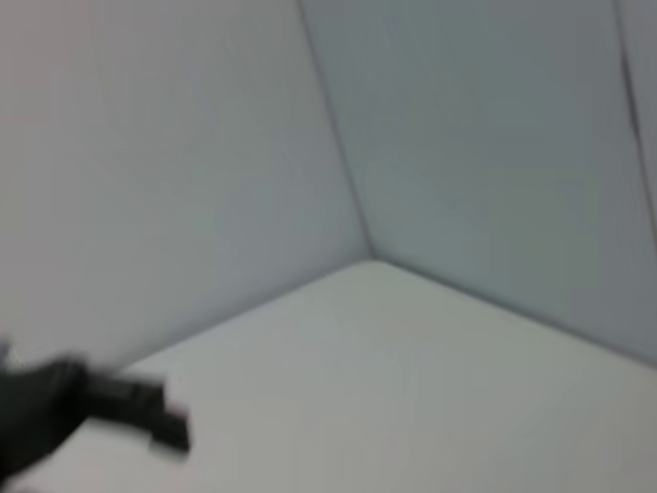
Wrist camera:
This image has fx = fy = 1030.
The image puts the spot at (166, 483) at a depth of 0.677 m.
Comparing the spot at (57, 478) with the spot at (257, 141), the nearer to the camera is the spot at (57, 478).
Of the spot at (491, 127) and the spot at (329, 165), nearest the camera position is the spot at (491, 127).
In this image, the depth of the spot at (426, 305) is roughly 0.822 m.
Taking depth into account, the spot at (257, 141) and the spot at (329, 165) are 0.074 m apart.
